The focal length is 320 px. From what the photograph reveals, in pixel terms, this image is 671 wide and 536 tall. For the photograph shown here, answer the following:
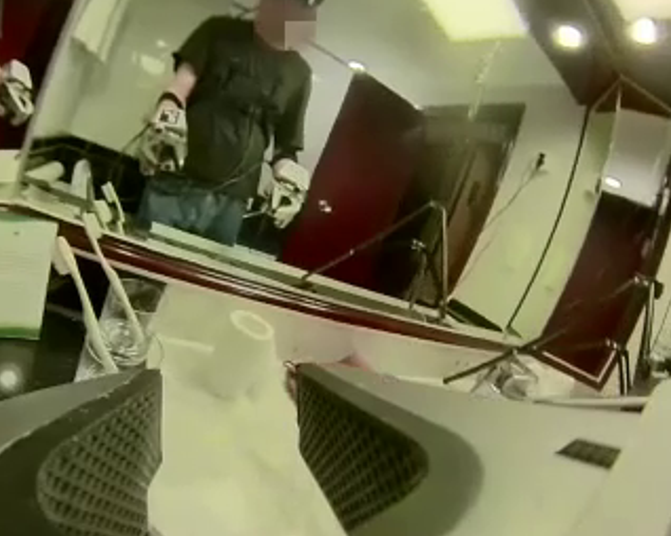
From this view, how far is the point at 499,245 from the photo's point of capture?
163.4 cm

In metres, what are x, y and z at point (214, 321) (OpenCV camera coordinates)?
(-0.179, 0.087, 0.462)

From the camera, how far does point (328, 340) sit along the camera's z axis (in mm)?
589

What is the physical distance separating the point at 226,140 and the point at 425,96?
189.4 centimetres

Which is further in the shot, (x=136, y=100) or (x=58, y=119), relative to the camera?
(x=136, y=100)

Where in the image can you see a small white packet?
(201, 532)

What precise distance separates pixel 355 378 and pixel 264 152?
3.506 ft

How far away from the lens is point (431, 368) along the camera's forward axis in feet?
2.63

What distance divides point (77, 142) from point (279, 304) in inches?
62.61

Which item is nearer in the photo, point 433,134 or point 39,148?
point 39,148

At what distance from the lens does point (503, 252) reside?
5.279 feet

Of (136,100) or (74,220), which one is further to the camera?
(136,100)

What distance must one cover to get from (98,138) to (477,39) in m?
1.81

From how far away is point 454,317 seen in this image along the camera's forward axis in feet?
5.69

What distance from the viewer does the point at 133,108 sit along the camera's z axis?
1310 millimetres

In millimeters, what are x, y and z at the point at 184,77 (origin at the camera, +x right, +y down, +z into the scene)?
(-467, -633, 841)

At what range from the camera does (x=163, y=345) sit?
16.60 inches

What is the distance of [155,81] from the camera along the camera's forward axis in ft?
4.31
